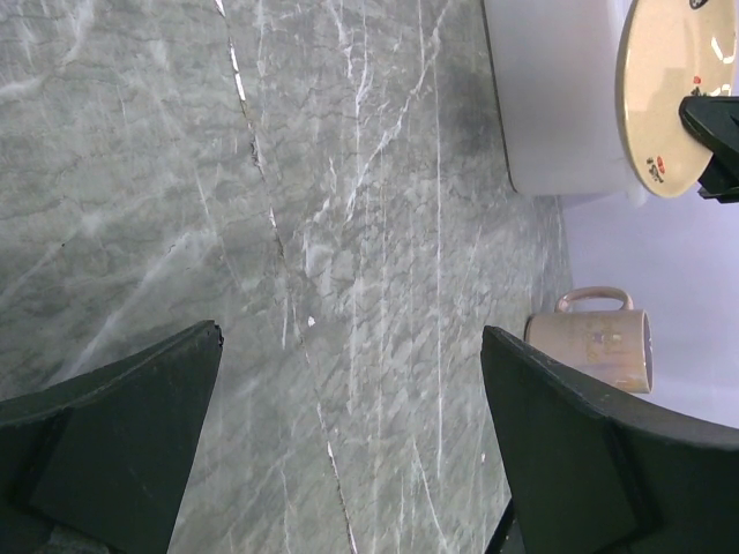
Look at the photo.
**Question:** how far forward along the gripper's pointing direction is the cream sprig-painted plate at (678, 43) relative to the finger tips
Roughly is fine.
**Answer:** 9 inches

**Question:** How far left/right must the TCP travel to sit in line with the cream sprig-painted plate at (678, 43)? Roughly is fine.
**Answer:** Right 8 inches

